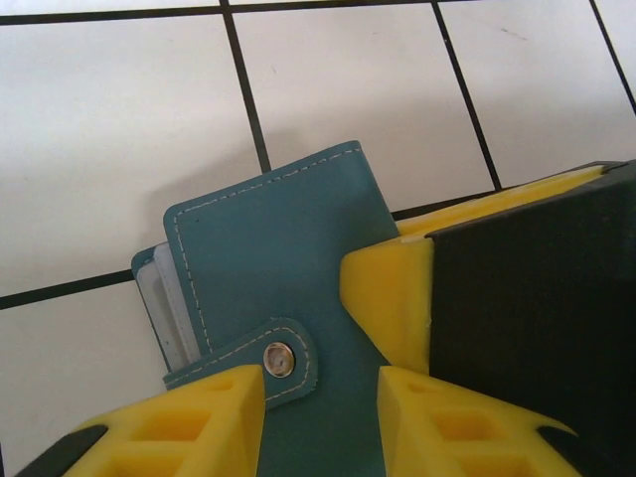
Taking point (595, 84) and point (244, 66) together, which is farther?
point (595, 84)

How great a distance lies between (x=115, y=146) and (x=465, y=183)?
0.462ft

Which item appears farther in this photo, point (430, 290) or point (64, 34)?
point (64, 34)

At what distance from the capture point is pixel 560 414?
0.213 feet

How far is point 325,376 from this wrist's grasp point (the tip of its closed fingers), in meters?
0.016

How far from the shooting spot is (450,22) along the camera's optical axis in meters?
0.187

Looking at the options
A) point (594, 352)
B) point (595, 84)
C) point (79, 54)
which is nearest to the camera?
point (594, 352)

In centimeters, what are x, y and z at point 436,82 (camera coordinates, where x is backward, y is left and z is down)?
(-17.8, -5.5, -7.2)

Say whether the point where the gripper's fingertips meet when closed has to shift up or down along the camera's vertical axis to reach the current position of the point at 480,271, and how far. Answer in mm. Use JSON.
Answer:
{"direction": "up", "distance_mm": 29}

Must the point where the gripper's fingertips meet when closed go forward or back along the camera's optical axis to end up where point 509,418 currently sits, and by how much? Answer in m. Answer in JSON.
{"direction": "back", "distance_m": 0.027}

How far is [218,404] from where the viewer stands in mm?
72

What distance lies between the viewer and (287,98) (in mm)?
159

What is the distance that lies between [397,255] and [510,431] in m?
0.038

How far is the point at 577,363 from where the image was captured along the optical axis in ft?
0.205

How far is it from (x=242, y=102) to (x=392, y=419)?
0.126 m

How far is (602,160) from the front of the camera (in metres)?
0.191

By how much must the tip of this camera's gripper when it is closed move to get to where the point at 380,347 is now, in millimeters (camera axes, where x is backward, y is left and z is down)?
(-1, -14, -8)

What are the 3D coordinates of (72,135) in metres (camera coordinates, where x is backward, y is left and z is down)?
(-0.137, 0.086, -0.037)

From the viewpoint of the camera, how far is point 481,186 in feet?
0.566

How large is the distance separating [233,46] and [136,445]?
0.486ft

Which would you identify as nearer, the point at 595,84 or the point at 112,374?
the point at 112,374

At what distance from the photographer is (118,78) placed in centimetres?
14.5

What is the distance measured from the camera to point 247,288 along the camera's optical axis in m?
0.115

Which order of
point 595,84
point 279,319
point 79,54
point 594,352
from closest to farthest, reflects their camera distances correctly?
point 594,352 < point 279,319 < point 79,54 < point 595,84

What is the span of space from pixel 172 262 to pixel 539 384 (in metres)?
0.099

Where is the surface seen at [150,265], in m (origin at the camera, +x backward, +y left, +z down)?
(-0.122, 0.052, 0.008)

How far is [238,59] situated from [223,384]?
12.9 centimetres
